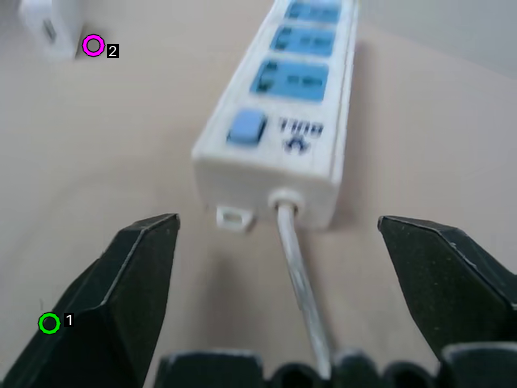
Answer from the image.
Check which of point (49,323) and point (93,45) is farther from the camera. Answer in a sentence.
Of point (49,323) and point (93,45), the one sitting further away is point (93,45).

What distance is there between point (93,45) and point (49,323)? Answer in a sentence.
Measured point to point, point (93,45) and point (49,323) are 24.8cm apart.

